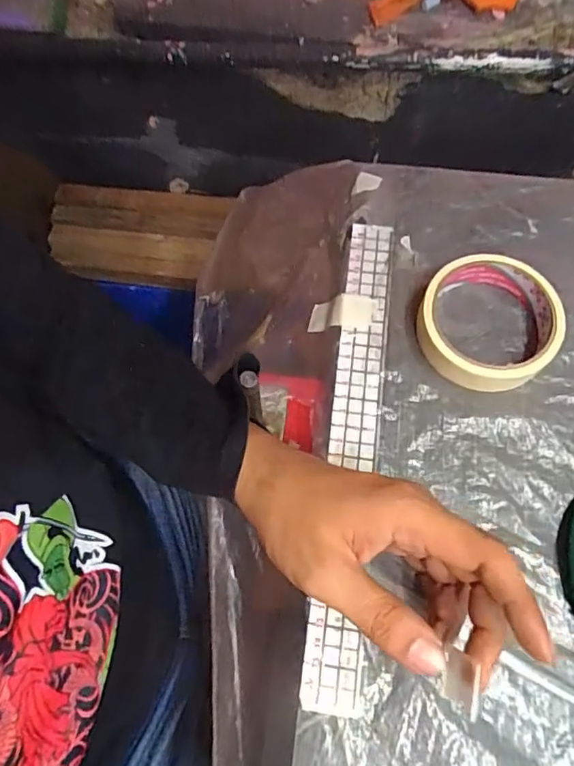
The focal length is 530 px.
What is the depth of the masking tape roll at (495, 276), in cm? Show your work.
Edges: (416, 323), (566, 323)
Physical size: about 10.1 cm
Apparent size = 566 - 416 = 150 px
Distance from the camera = focal length * physical size / apparent size = 530 * 10.1 / 150 = 35.7 cm
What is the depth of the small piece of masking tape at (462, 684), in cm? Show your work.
Edges: (449, 645), (473, 722)
Physical size: about 3.6 cm
Apparent size = sqrt((473 - 449)^2 + (722 - 645)^2) = 81 px
Distance from the camera = focal length * physical size / apparent size = 530 * 3.6 / 81 = 23.6 cm
